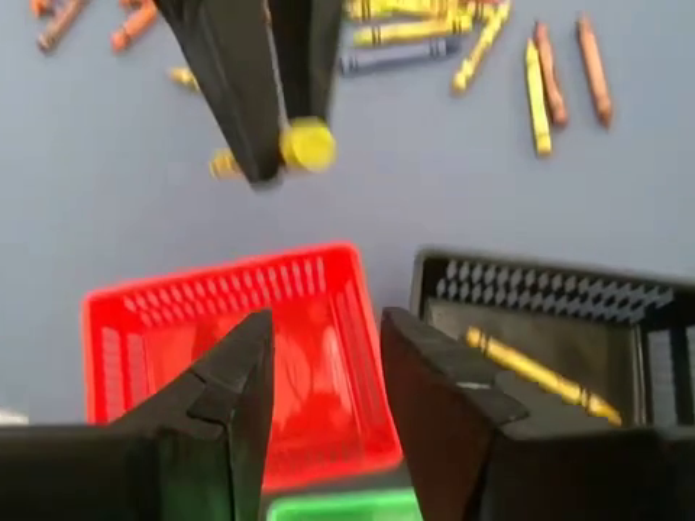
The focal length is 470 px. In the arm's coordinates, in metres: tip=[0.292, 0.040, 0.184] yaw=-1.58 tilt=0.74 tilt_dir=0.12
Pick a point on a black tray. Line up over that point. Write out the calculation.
Black tray: at (574, 340)
Going straight down, the gripper lands at: (334, 402)
Gap right in the image ≈ 0.143 m
Gap up in the image ≈ 0.033 m
Image right, in the arm's axes = (cos(yaw), sin(yaw)) = (cos(-1.58), sin(-1.58)) = (-0.009, -1.000)
Image up, in the arm's axes = (-sin(yaw), cos(yaw)) = (1.000, -0.009)
Move = gap right * image right + gap up * image up = 0.143 * (-0.009, -1.000) + 0.033 * (1.000, -0.009) = (0.032, -0.143) m
Goal = tip + move = (0.292, 0.040) + (0.032, -0.143) = (0.324, -0.103) m
Length of the move = sqrt(0.032^2 + (-0.143)^2) = 0.147 m
Lined up to begin with (within 0.02 m)? 0.147 >= 0.02, so no
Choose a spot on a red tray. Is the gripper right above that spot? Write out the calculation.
Red tray: at (313, 355)
Going straight down, the gripper lands at: (334, 402)
Gap right in the image ≈ -0.012 m
Gap up in the image ≈ 0.028 m
Image right, in the arm's axes = (cos(yaw), sin(yaw)) = (cos(-1.58), sin(-1.58)) = (-0.009, -1.000)
Image up, in the arm's axes = (-sin(yaw), cos(yaw)) = (1.000, -0.009)
Move = gap right * image right + gap up * image up = -0.012 * (-0.009, -1.000) + 0.028 * (1.000, -0.009) = (0.028, 0.012) m
Goal = tip + move = (0.292, 0.040) + (0.028, 0.012) = (0.320, 0.052) m
Length of the move = sqrt(0.028^2 + 0.012^2) = 0.030 m
Lined up (within 0.02 m)? 0.030 >= 0.02, so no
